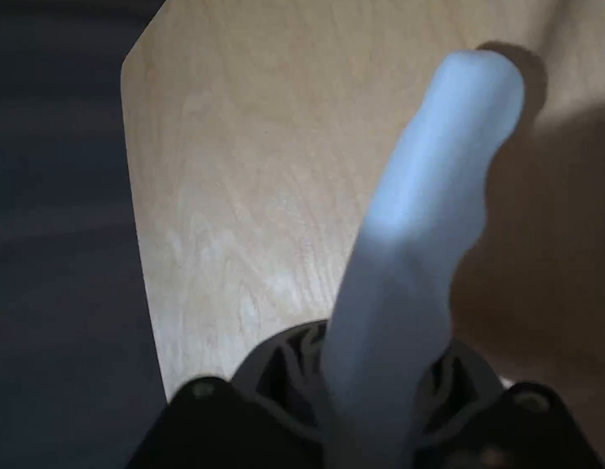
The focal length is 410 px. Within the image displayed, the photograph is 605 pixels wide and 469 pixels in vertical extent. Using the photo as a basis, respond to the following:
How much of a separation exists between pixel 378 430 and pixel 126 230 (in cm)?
94.2

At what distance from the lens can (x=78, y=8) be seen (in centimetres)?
80.7

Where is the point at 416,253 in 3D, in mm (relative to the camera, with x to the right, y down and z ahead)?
(20, 4, 72)

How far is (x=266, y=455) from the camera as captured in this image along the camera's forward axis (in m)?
0.067

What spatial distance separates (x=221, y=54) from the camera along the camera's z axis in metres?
0.192

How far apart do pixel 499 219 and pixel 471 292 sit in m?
0.022

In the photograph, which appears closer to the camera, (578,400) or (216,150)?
(578,400)

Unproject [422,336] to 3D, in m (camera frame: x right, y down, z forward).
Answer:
(0.022, 0.019, 0.074)

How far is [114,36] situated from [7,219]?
1.434 ft

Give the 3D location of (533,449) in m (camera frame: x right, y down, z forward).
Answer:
(0.037, 0.037, 0.061)

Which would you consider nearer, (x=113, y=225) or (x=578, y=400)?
(x=578, y=400)

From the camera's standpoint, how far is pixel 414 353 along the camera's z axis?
0.075m

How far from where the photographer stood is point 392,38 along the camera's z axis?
109 mm

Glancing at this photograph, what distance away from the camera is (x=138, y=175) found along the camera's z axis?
32.0 cm

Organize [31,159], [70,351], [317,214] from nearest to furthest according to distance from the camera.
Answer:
1. [317,214]
2. [31,159]
3. [70,351]

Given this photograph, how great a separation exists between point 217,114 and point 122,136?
79.4 cm

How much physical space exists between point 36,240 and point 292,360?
0.899 metres

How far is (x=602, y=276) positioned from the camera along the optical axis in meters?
0.075

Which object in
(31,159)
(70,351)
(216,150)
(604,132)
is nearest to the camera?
(604,132)

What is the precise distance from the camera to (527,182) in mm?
85

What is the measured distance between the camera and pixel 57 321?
85.8 cm

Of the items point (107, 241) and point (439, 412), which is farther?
point (107, 241)

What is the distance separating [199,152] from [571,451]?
0.693 feet
